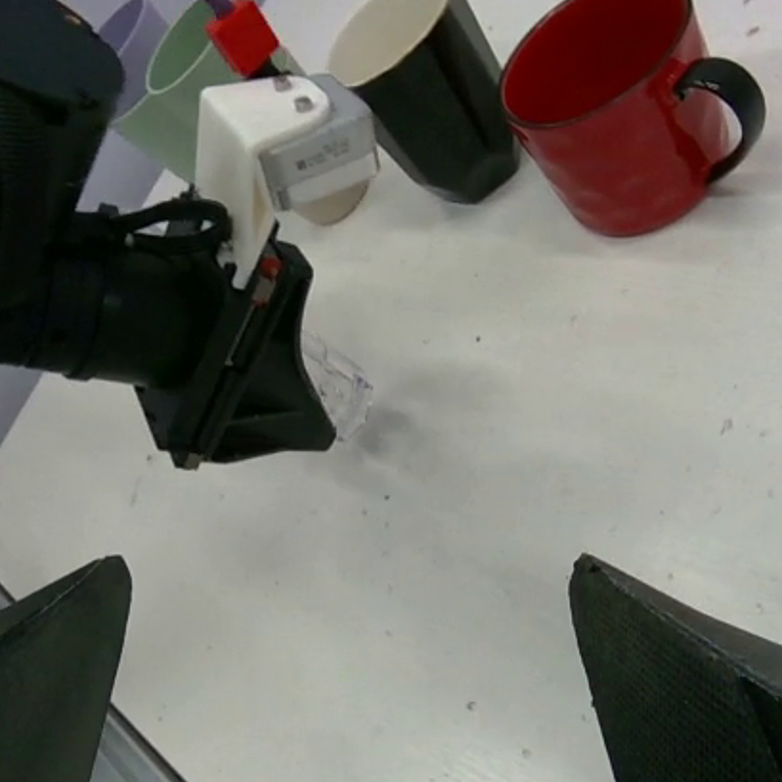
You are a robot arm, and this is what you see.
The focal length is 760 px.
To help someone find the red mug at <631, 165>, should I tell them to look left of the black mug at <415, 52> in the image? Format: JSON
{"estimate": "no"}

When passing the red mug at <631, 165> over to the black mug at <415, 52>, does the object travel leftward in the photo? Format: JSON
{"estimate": "yes"}

